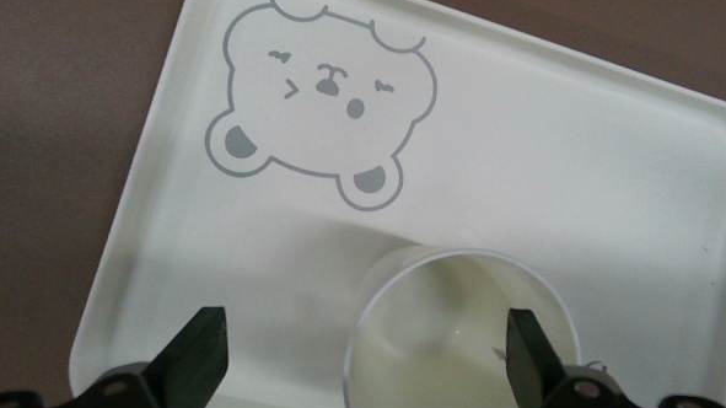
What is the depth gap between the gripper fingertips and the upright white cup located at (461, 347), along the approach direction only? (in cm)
Approximately 5.5 cm.
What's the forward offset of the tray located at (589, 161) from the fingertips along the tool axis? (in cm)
Approximately 8.7 cm.
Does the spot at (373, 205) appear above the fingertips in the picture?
Yes.
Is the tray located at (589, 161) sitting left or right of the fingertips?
Right.
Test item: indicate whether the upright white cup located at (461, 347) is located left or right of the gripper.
Right.
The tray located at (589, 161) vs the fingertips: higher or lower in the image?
Higher.
